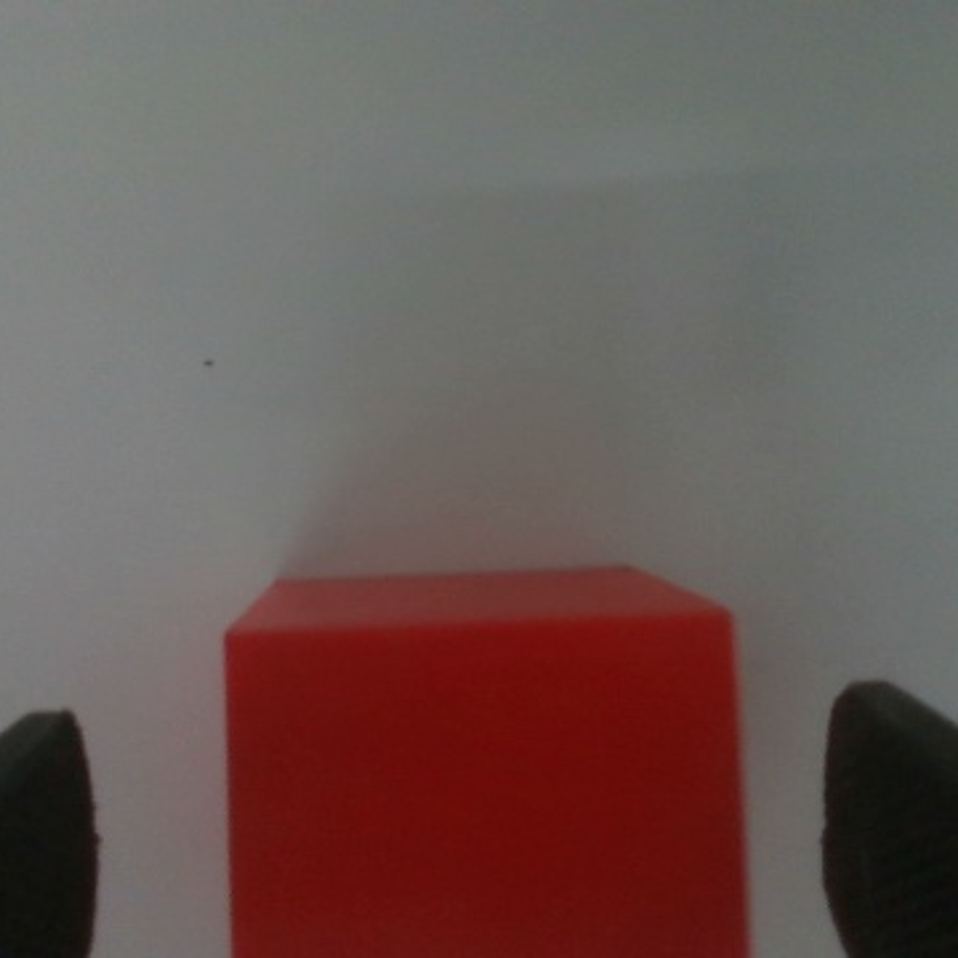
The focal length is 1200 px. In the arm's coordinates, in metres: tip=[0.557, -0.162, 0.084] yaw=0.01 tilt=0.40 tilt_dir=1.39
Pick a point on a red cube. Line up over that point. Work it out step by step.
Red cube: pixel (485, 759)
Where the gripper would land: (445, 736)
Offset right in the picture ≈ 0.005 m
Offset up in the picture ≈ -0.003 m
Picture right, in the arm's axes = (cos(yaw), sin(yaw)) = (cos(0.01), sin(0.01)) = (1.000, 0.010)
Picture up, in the arm's axes = (-sin(yaw), cos(yaw)) = (-0.010, 1.000)
Move = offset right × picture right + offset up × picture up = 0.005 × (1.000, 0.010) + (-0.003) × (-0.010, 1.000) = (0.005, -0.003) m
Target = tip + move = (0.557, -0.162) + (0.005, -0.003) = (0.562, -0.165) m
Length of the move = √(0.005² + (-0.003)²) = 0.006 m
Lined up to begin with (within 0.02 m)? 0.006 < 0.02, so yes
